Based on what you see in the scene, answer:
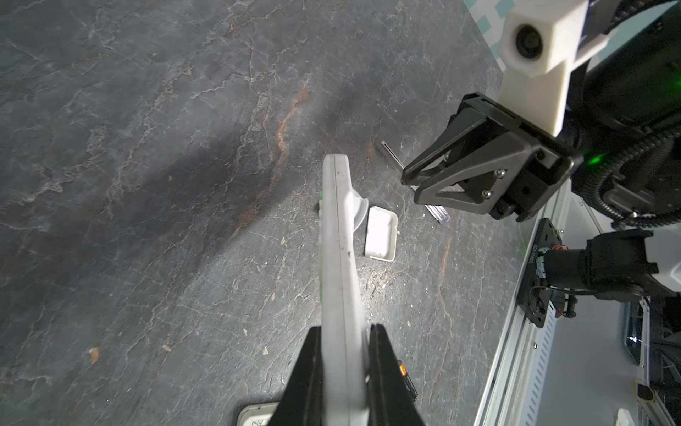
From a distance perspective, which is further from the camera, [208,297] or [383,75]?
[383,75]

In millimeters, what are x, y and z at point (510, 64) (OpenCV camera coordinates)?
(110, -88, 157)

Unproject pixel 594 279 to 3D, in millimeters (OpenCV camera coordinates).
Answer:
(379, 104, 360)

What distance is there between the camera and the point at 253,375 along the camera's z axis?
197 mm

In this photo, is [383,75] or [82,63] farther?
[383,75]

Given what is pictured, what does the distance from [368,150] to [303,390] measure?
0.865 ft

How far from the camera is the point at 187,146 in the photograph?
0.666ft

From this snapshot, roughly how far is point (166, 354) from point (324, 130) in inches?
9.19

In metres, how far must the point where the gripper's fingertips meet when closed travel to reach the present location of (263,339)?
0.143

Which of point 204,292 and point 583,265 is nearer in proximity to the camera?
point 204,292

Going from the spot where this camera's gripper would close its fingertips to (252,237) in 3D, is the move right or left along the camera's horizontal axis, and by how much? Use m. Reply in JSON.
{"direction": "left", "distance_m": 0.083}

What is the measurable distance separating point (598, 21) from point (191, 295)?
308 millimetres

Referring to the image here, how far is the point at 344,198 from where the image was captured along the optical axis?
11.9 centimetres

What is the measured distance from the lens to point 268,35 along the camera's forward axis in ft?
0.846

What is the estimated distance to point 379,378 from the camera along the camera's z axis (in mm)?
68

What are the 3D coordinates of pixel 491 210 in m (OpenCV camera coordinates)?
(0.127, 0.004, 0.206)

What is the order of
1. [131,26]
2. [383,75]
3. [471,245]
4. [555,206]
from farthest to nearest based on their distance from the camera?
[555,206], [471,245], [383,75], [131,26]

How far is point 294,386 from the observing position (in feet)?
0.210

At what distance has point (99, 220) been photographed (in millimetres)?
169

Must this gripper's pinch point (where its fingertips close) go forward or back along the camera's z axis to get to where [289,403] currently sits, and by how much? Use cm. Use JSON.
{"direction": "back", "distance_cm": 3.5}

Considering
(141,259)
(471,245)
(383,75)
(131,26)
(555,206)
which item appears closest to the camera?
(141,259)

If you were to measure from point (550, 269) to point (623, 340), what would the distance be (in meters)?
0.406

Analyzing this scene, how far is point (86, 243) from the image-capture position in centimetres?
16.4

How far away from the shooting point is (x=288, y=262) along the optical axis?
0.227m

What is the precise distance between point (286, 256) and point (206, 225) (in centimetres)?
7.3

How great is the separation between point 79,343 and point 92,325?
1.1 centimetres

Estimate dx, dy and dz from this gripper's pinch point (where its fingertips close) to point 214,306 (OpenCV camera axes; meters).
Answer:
(-0.105, 0.025, 0.099)
